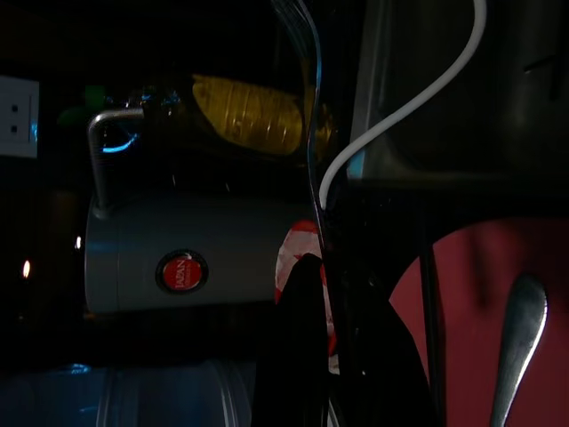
d_depth(pixel x=229, y=92, pixel x=489, y=230) - 23.1 cm
d_depth(pixel x=247, y=385, pixel x=518, y=298) - 23.6 cm
d(pixel x=489, y=230, pixel x=247, y=385) - 32.3 cm
estimated depth of pixel x=179, y=291 - 36.9 cm
